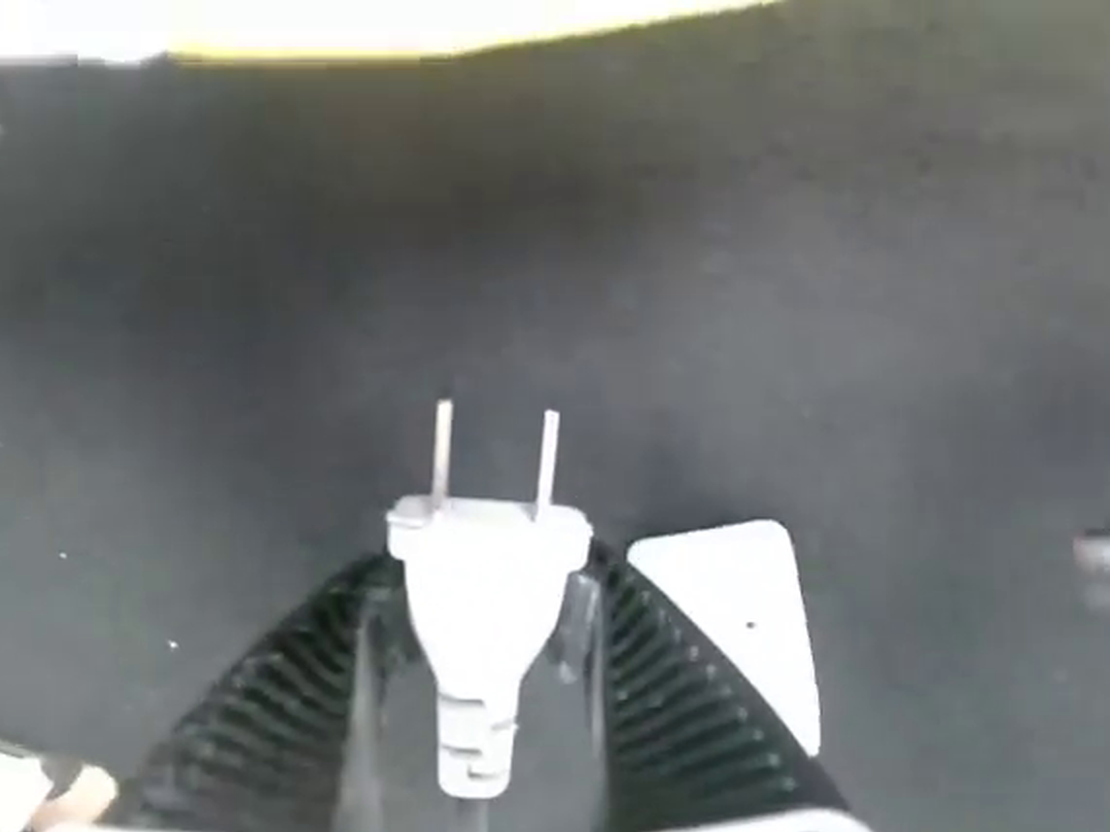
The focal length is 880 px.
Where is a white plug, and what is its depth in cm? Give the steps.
Pixel: (490, 562)
Edges: (406, 570), (556, 623)
Size in pixels = sqrt((556 - 406)^2 + (623 - 570)^2) = 159 px
Real size ≈ 2.1 cm
Distance from the camera = focal length * real size / size in pixels = 880 * 2.1 / 159 = 11.6 cm
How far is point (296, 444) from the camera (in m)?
0.163
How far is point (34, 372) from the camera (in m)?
0.159
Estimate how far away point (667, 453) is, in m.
0.159
